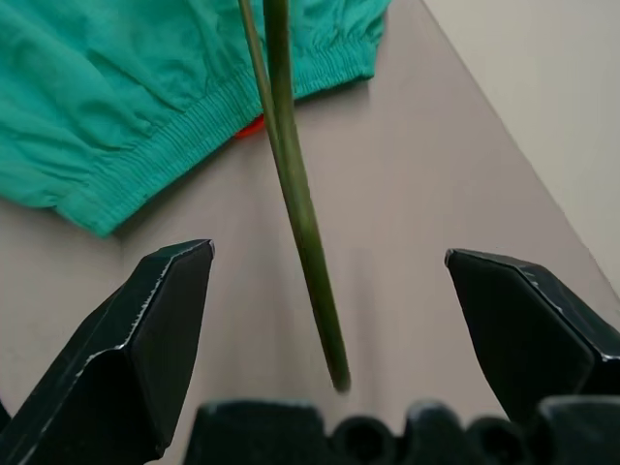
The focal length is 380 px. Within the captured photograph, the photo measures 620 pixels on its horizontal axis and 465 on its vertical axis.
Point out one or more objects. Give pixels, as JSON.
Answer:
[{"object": "orange-red tag", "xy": [250, 127]}]

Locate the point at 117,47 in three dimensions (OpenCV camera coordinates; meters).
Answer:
(-0.100, -0.098, 0.200)

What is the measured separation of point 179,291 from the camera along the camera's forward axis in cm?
7.4

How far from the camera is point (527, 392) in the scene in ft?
0.23

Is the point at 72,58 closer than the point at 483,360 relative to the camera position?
No

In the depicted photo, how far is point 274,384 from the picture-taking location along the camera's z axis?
0.20 meters

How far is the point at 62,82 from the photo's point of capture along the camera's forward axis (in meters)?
0.19

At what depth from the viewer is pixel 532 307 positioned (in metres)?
0.07

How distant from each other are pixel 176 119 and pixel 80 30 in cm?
6.8

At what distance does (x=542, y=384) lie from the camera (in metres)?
0.07

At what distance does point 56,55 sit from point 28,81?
19 millimetres

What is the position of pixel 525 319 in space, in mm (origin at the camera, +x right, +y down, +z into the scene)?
(39, 16, 69)

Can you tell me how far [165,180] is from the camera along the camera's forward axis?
0.19 m

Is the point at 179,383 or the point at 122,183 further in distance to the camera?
the point at 122,183

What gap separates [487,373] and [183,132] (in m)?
0.18

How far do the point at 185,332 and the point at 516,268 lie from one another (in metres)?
0.07

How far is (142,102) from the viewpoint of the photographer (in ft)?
0.65

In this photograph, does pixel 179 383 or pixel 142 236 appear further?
pixel 142 236
